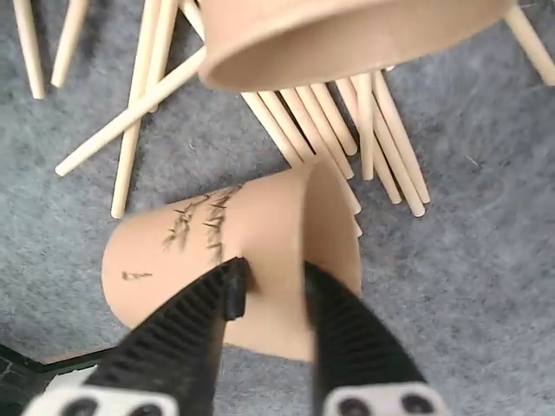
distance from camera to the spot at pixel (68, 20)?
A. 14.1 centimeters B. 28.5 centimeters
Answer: A
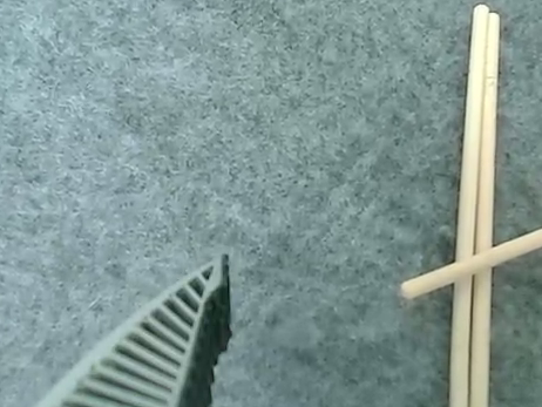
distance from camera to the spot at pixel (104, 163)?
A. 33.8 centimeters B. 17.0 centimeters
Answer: B
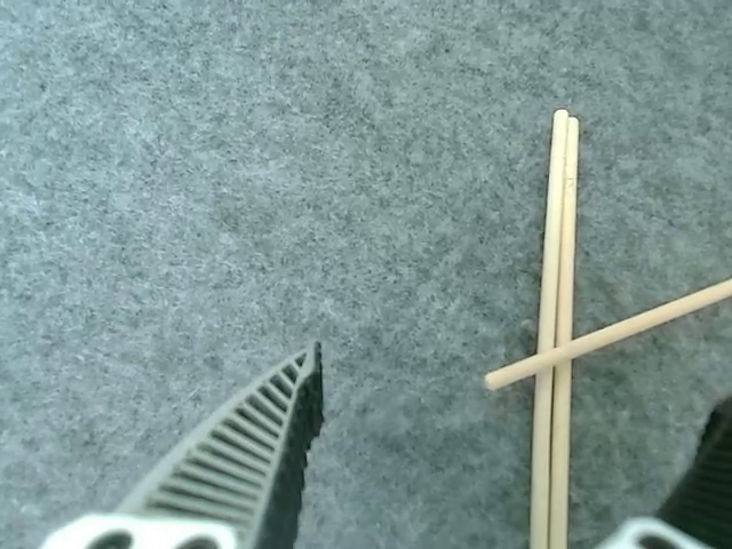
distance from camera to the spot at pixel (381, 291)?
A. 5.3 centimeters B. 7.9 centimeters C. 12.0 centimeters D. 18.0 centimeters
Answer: D
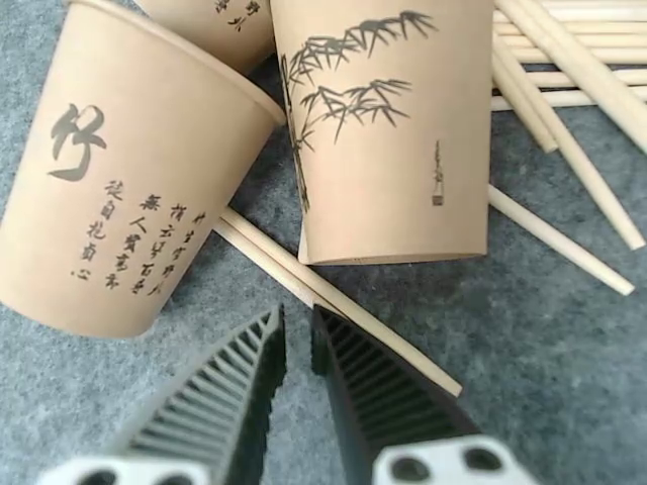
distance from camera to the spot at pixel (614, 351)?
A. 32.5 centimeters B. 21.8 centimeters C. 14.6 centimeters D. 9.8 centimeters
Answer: C
